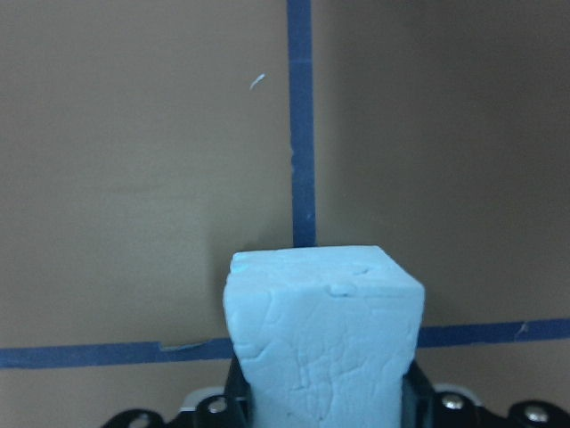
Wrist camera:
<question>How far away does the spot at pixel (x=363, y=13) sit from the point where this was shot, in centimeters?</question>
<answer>roughly 16.9cm</answer>
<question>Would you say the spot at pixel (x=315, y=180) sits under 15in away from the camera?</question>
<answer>yes</answer>
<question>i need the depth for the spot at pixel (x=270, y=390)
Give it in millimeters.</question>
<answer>roughly 125mm</answer>
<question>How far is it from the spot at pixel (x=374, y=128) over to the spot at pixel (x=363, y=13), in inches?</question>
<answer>roughly 1.8in</answer>
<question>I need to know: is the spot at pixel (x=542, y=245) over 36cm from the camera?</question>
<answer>no</answer>
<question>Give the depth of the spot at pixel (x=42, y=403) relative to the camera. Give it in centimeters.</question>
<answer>roughly 18.2cm</answer>
